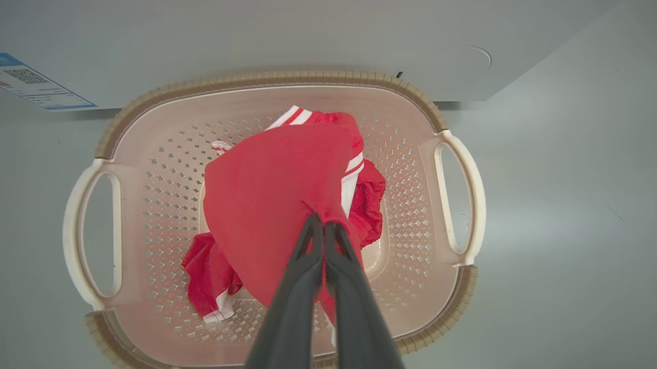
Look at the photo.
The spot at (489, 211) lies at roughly 42 cm from the camera.
